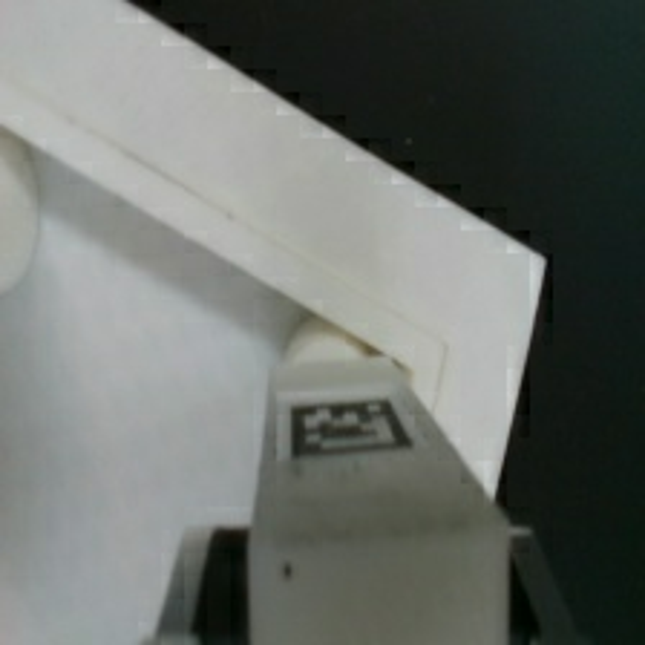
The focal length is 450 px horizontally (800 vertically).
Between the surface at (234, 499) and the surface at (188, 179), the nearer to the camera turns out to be the surface at (188, 179).
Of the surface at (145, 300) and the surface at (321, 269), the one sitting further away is the surface at (145, 300).
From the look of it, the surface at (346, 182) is 4.7 in from the camera.
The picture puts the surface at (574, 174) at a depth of 5.7 in.
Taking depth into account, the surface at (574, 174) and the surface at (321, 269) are 3.3 in apart.
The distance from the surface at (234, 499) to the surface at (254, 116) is 3.0 in.
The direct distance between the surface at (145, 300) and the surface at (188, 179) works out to 1.6 in.
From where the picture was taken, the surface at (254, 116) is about 4.7 in away.
